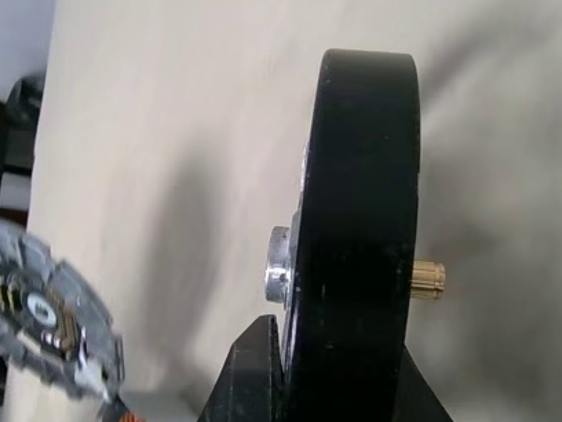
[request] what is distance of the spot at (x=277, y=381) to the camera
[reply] Roughly 3.0 in
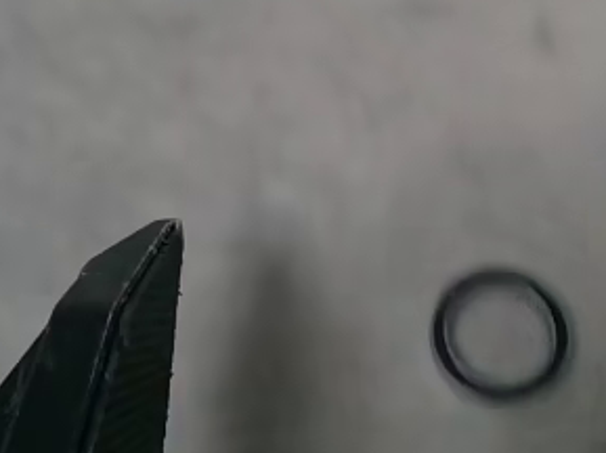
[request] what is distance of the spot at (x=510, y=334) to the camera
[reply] Roughly 4.9 in
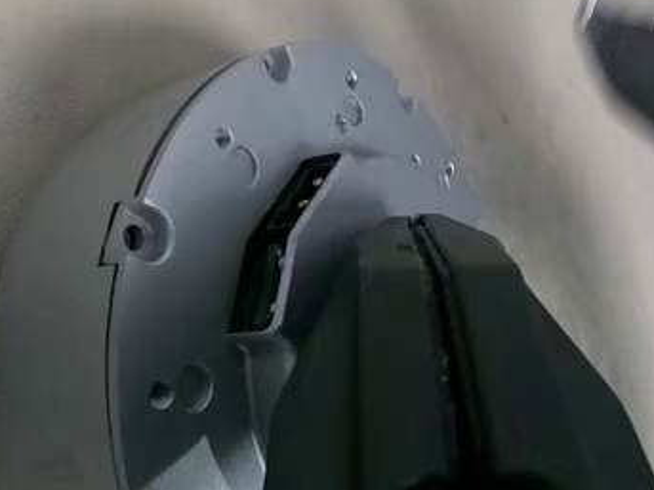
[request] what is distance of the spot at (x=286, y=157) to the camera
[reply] Roughly 4.4 in
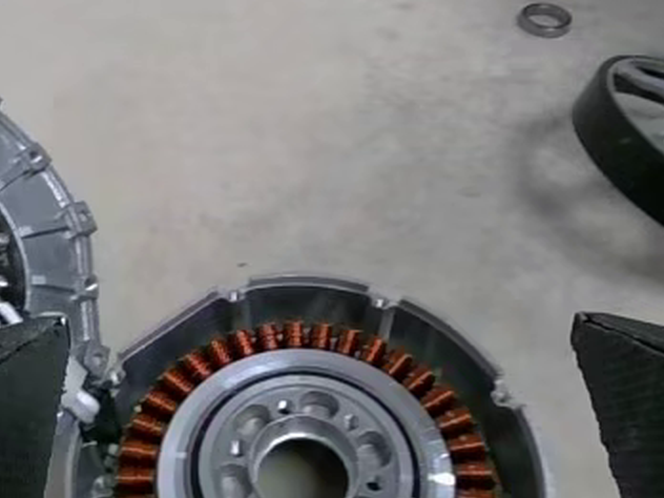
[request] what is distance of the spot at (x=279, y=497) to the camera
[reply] Roughly 5.9 in
